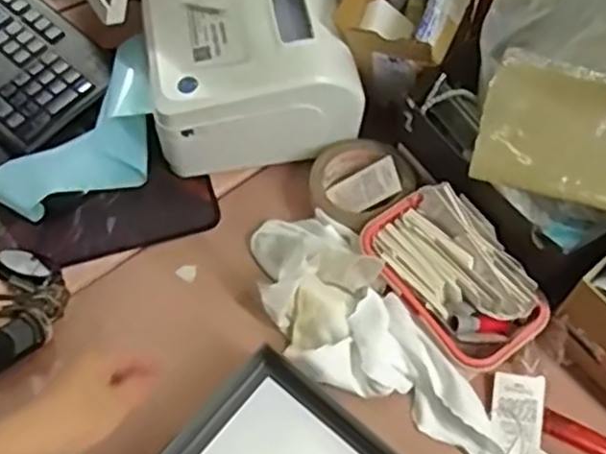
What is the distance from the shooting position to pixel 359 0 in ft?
2.24

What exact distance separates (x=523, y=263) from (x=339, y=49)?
0.840ft

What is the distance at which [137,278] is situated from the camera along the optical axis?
2.305 ft

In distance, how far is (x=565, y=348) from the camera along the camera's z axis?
2.070 feet

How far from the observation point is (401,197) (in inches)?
26.98

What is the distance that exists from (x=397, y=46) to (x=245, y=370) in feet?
1.03

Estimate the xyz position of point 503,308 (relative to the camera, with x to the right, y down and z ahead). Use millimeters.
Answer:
(169, 69, 617)

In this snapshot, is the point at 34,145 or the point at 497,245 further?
the point at 34,145

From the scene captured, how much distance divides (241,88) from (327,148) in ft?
0.40

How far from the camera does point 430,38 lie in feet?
2.11

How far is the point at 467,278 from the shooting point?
0.63m

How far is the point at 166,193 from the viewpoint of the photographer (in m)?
0.73

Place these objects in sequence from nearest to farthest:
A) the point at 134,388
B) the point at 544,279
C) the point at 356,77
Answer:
the point at 134,388 → the point at 544,279 → the point at 356,77

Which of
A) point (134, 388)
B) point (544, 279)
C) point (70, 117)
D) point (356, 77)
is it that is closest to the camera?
point (134, 388)

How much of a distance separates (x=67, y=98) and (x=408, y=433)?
1.579 feet

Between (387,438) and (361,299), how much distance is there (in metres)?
0.12

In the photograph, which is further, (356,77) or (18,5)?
(18,5)

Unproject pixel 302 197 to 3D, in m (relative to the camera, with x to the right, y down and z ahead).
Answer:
(-0.001, -0.030, 0.742)

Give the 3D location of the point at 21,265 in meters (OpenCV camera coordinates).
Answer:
(-0.264, 0.036, 0.684)

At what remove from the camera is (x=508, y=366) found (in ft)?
2.12

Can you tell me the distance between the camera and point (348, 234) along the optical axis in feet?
2.24

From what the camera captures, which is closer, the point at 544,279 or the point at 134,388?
the point at 134,388

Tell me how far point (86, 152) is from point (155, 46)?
0.12 meters
